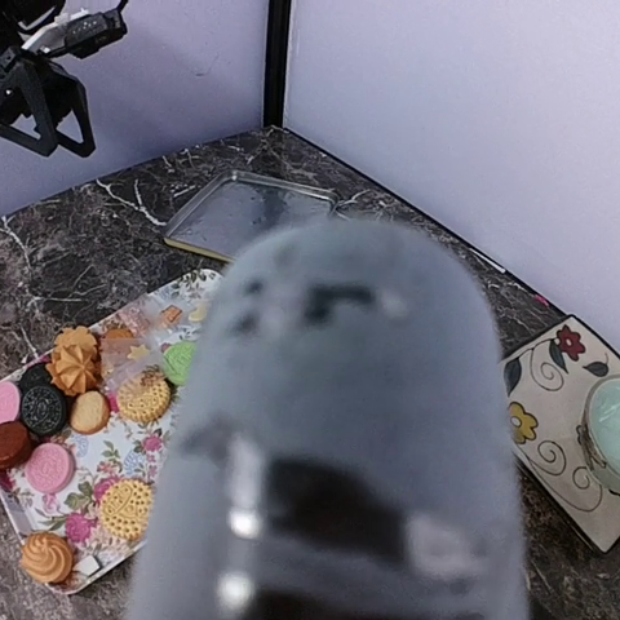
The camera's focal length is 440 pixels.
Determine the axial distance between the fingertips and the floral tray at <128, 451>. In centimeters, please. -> 17.3
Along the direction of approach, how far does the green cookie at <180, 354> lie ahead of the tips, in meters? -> 0.264
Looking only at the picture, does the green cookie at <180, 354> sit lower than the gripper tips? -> No
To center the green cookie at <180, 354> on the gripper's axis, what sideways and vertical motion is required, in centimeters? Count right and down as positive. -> -15.9, 11.2
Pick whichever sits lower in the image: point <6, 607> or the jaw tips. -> Point <6, 607>
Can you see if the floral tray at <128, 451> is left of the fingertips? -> Yes
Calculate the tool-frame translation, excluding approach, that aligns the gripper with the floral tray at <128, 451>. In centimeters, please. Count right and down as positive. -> -18.4, 15.2
